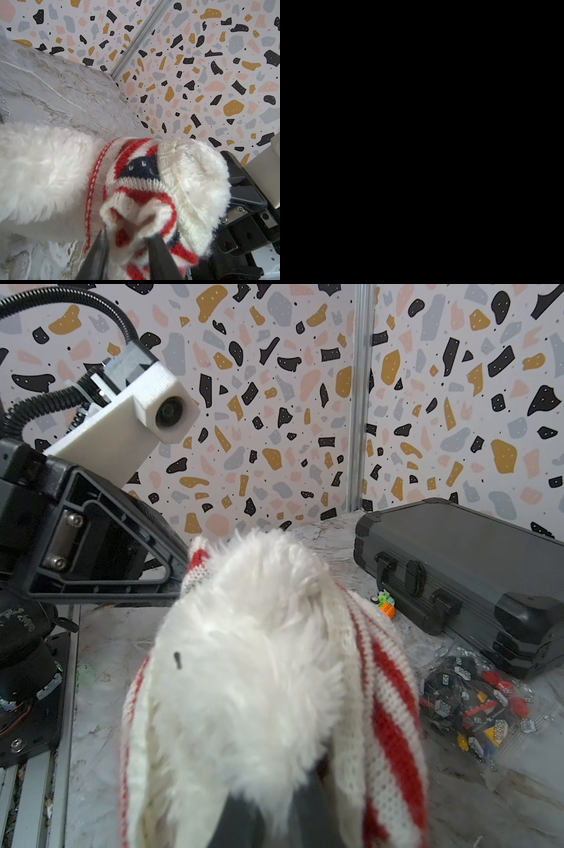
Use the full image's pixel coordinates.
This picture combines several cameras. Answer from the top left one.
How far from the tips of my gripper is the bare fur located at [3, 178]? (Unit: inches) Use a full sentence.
The bare fur located at [3, 178] lies roughly 3 inches from the fingertips.
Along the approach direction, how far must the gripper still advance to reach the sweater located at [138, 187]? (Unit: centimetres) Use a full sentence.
In the gripper's forward direction, the gap from the tips to the sweater located at [138, 187] measures 2 centimetres.
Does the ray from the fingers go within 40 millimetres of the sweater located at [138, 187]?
Yes.
